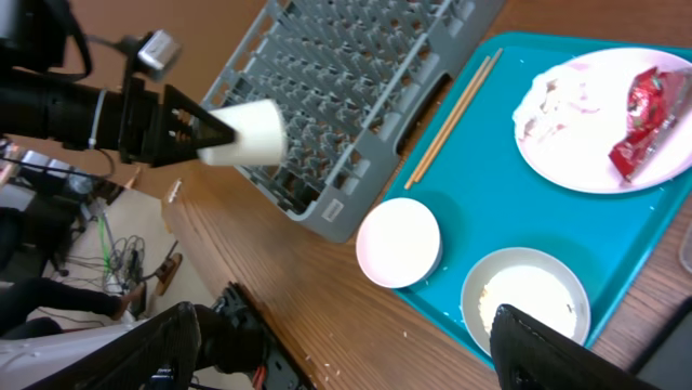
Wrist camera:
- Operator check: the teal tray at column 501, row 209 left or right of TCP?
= right
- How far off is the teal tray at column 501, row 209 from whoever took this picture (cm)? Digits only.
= 44.8
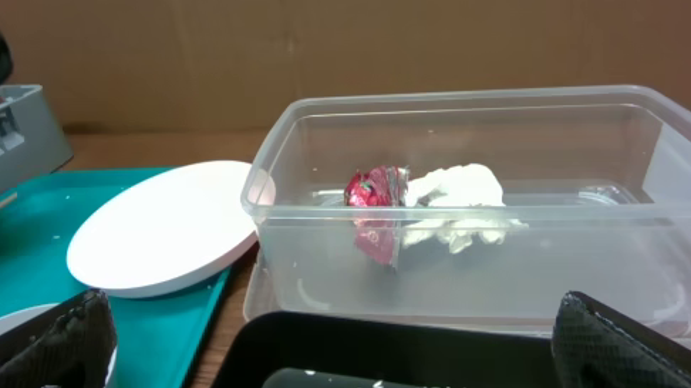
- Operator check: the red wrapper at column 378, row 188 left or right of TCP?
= right
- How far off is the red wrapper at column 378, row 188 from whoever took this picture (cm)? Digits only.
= 40.4
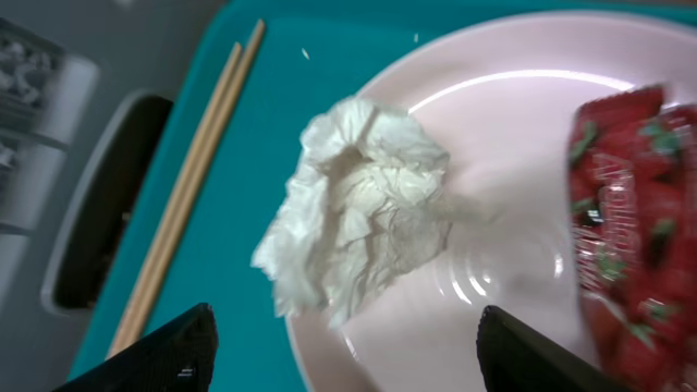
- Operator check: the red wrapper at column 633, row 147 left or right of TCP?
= right
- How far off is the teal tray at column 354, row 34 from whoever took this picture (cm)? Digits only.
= 19.0
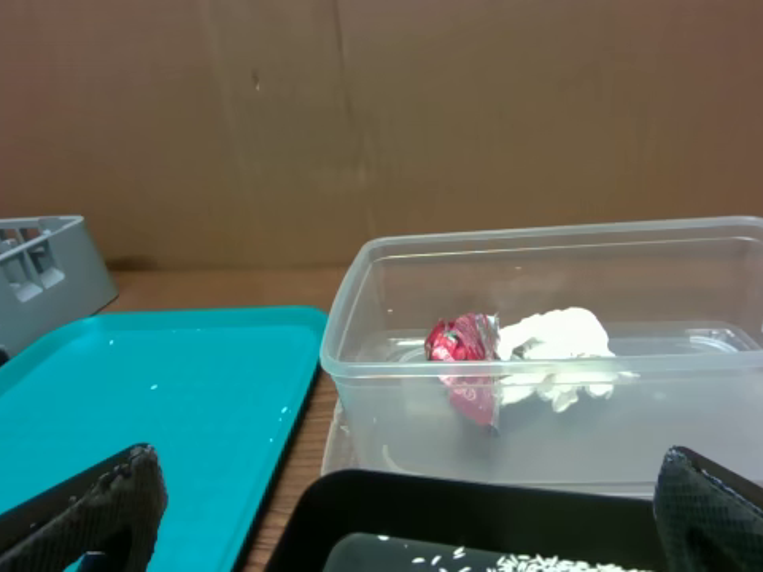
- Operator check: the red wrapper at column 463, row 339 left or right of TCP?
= right
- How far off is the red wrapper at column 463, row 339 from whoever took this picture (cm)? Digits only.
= 39.5
